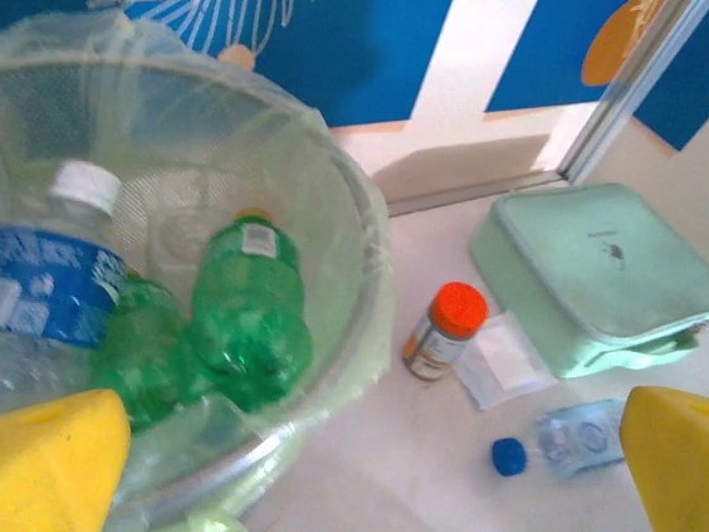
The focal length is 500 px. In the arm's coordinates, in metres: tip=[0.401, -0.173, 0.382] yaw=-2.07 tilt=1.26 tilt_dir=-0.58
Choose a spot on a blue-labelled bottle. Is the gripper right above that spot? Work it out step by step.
Blue-labelled bottle: pixel (38, 282)
Spot straight below the gripper: below the image
Offset right in the image ≈ -0.124 m
Offset up in the image ≈ 0.096 m
Image right, in the arm's axes = (cos(yaw), sin(yaw)) = (cos(-2.07), sin(-2.07)) = (-0.479, -0.878)
Image up, in the arm's axes = (-sin(yaw), cos(yaw)) = (0.878, -0.479)
Move = offset right × image right + offset up × image up = -0.124 × (-0.479, -0.878) + 0.096 × (0.878, -0.479) = (0.144, 0.063) m
New position = tip + move = (0.401, -0.173) + (0.144, 0.063) = (0.545, -0.110) m
Distance to move = √(0.144² + 0.063²) = 0.157 m
Lined up (within 0.02 m)? 0.157 ≥ 0.02, so no
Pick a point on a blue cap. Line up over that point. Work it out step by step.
Blue cap: pixel (509, 457)
Spot straight below the gripper: below the image
Offset right in the image ≈ 0.209 m
Offset up in the image ≈ 0.135 m
Image right, in the arm's axes = (cos(yaw), sin(yaw)) = (cos(-2.07), sin(-2.07)) = (-0.479, -0.878)
Image up, in the arm's axes = (-sin(yaw), cos(yaw)) = (0.878, -0.479)
Move = offset right × image right + offset up × image up = 0.209 × (-0.479, -0.878) + 0.135 × (0.878, -0.479) = (0.018, -0.248) m
New position = tip + move = (0.401, -0.173) + (0.018, -0.248) = (0.419, -0.421) m
Distance to move = √(0.018² + (-0.248)²) = 0.249 m
Already lined up (within 0.02 m)? 0.249 ≥ 0.02, so no
